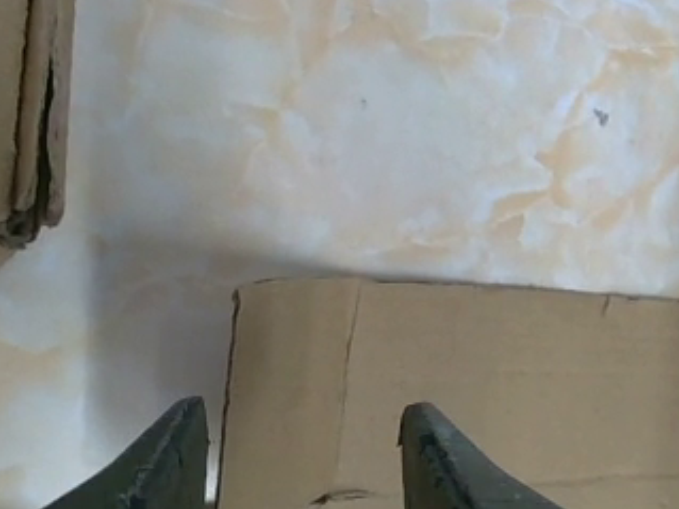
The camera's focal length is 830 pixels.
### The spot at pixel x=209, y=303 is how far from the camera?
0.199 m

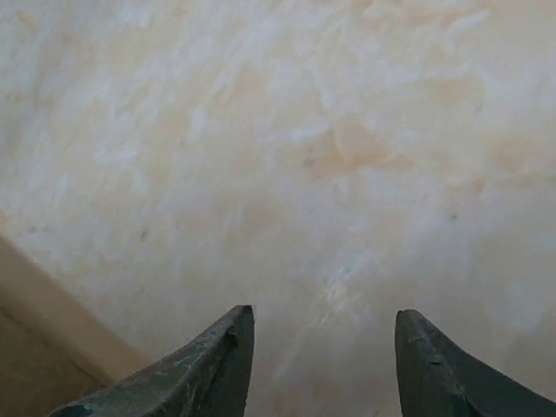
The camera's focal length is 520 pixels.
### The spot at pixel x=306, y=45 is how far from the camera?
0.307 m

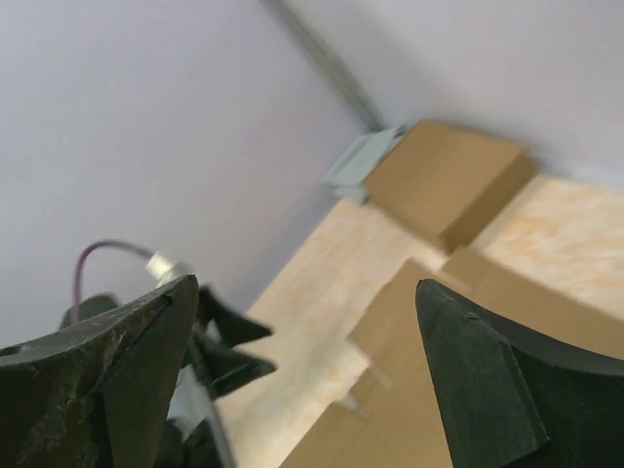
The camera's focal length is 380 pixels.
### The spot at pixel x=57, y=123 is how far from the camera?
0.698 m

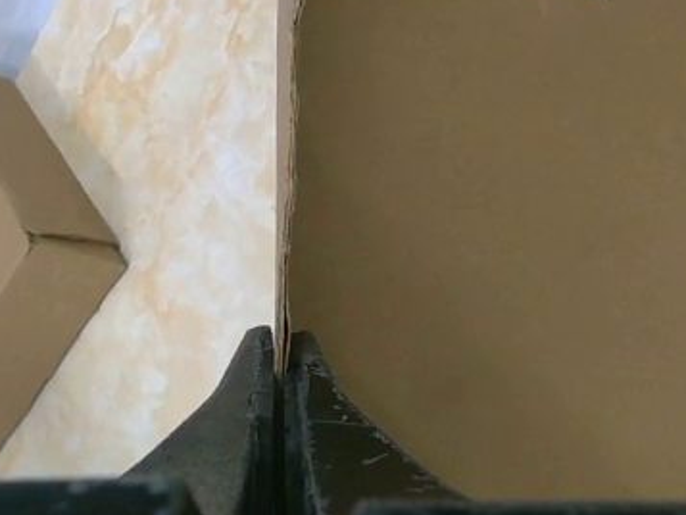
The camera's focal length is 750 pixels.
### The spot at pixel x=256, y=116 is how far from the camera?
0.401 m

